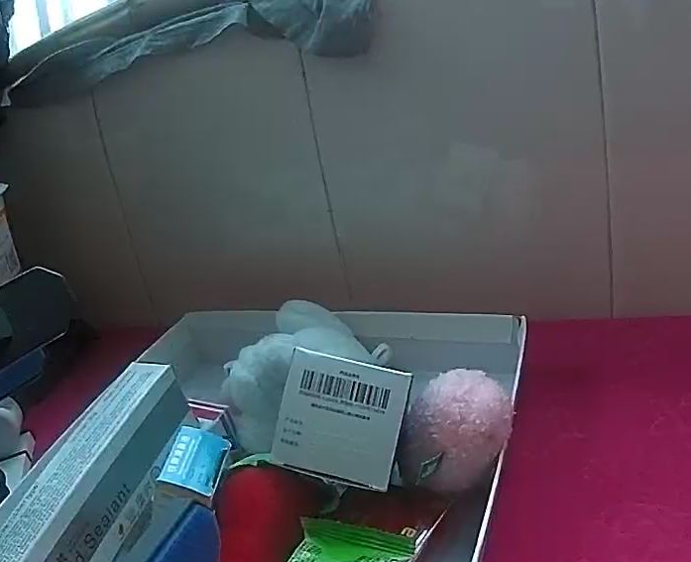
> Find the real distance, not the image one, between the fuzzy ball at (460, 430) and the mat at (632, 444). Give it in cm. Leave out the unit.
11.6
> what depth is the point at (230, 520) at
Give it in cm. Leave out the unit.
25.1
> Along the viewing direction, how far away is the long sealant box at (84, 503), in cm? Leave out the unit.
24.2
> From where this photo was taken, how far away is the fuzzy ball at (460, 430), in cm? Leave out the unit.
24.4
> The barcoded box at (342, 414) is it farther from camera than the mat at (632, 444)? (yes/no)
no
> Which is farther out, the point at (86, 126) or the point at (233, 490)?
point at (86, 126)
> What distance separates the point at (562, 497) from the camera, in cm? Leave out the unit.
27.2
> distance camera the point at (272, 416)
Give it in cm. Leave out the unit.
33.8
